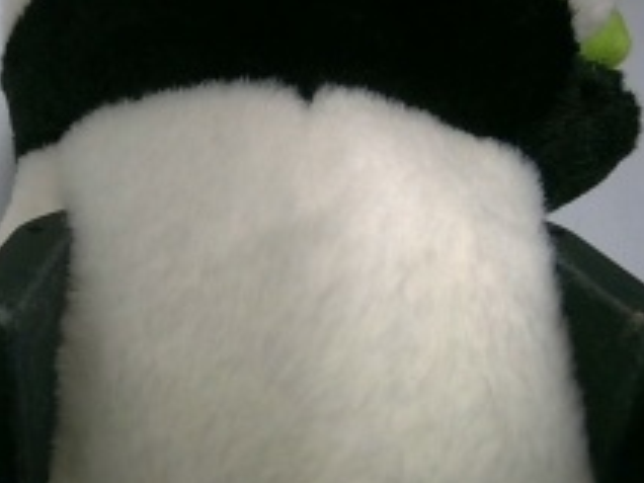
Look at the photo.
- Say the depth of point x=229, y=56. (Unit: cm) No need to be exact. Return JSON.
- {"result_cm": 9}
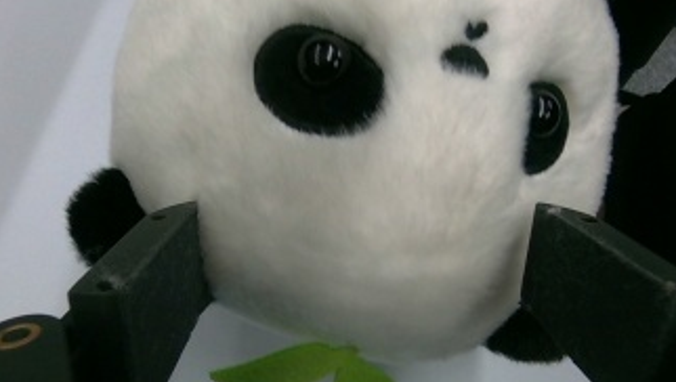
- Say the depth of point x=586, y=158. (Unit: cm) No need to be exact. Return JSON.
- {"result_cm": 10}
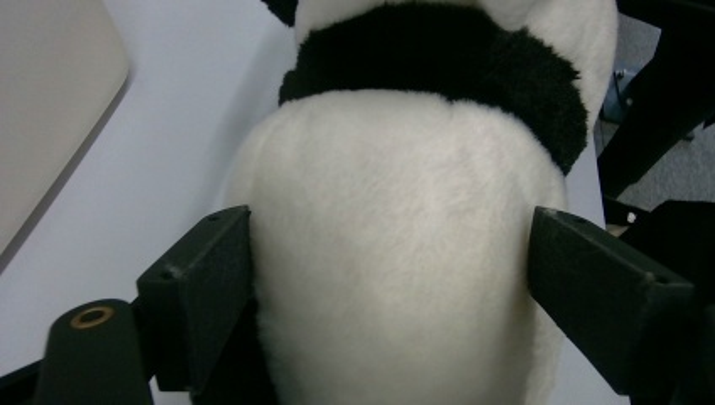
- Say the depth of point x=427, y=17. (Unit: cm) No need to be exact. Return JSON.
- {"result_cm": 12}
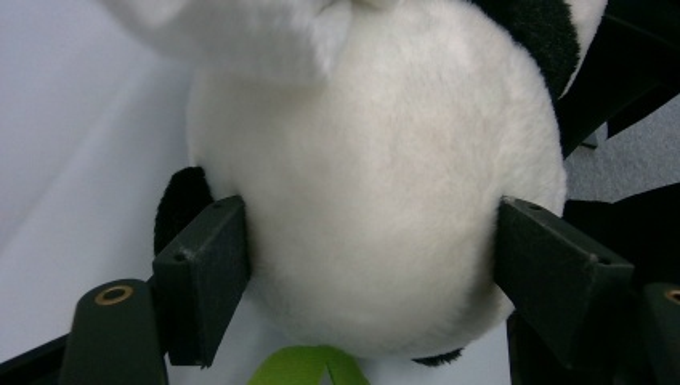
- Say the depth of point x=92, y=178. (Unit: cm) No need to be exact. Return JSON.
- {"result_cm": 17}
